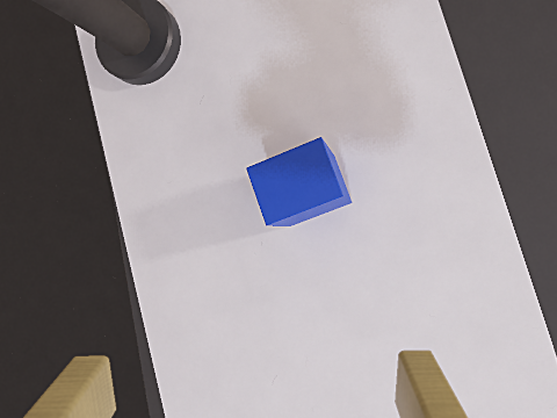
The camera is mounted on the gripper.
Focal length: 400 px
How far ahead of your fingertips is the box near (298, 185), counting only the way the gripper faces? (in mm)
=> 208 mm
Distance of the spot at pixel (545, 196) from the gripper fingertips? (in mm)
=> 332 mm
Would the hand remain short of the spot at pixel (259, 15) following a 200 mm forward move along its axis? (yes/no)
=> yes
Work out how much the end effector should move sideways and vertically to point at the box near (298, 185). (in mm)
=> right by 15 mm, up by 10 mm
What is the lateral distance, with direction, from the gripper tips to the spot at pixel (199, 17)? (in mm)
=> left by 86 mm
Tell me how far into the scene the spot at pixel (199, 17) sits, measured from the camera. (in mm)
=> 422 mm
